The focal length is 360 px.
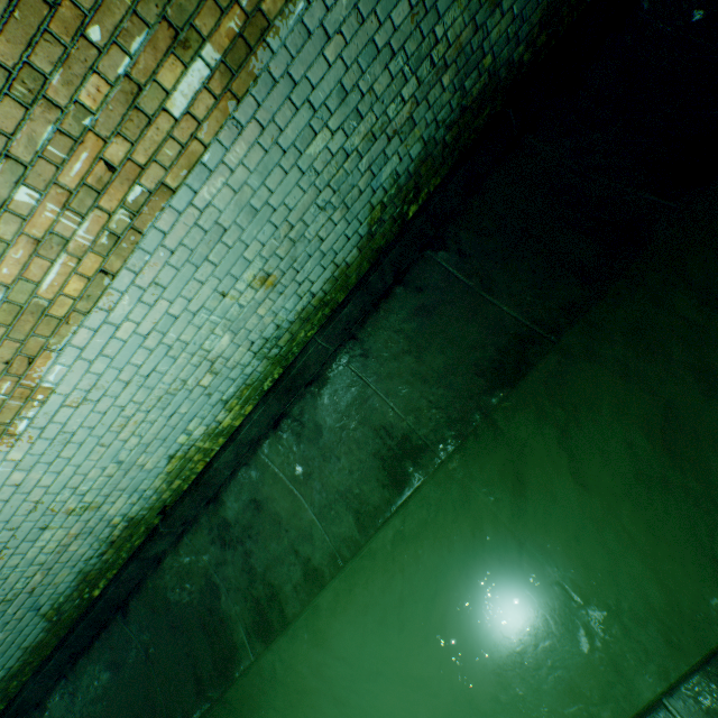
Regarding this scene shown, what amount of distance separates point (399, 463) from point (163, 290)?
2236 millimetres

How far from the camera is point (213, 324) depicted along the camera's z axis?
108 inches

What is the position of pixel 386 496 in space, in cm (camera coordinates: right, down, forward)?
(23, 116, 303)

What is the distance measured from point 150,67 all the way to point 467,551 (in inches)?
138

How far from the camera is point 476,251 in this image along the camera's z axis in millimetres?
3158

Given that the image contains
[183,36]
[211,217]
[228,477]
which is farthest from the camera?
[228,477]

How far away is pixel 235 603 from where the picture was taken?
3.48 meters

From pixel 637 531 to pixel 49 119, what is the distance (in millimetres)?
3827

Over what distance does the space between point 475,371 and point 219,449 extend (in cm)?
253

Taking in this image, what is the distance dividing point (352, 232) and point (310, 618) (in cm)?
336

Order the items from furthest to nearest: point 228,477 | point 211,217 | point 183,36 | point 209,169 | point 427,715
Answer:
point 228,477 → point 427,715 → point 211,217 → point 209,169 → point 183,36

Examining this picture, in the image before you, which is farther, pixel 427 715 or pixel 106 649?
pixel 106 649

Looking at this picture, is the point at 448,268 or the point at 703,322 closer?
the point at 703,322

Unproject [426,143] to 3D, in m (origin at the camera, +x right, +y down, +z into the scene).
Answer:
(0.54, -1.71, 2.84)

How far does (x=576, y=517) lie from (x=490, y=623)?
0.92 m

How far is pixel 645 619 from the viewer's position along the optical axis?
2.05 meters

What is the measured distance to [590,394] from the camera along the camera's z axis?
2578 mm

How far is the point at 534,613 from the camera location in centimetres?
233

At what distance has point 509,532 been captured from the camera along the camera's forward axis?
2.56 metres

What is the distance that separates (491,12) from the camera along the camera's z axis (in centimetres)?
252

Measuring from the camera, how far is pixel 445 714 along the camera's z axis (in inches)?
94.8

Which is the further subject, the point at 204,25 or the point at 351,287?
the point at 351,287

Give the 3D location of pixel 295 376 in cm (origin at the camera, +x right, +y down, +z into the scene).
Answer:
(-60, 16, 339)
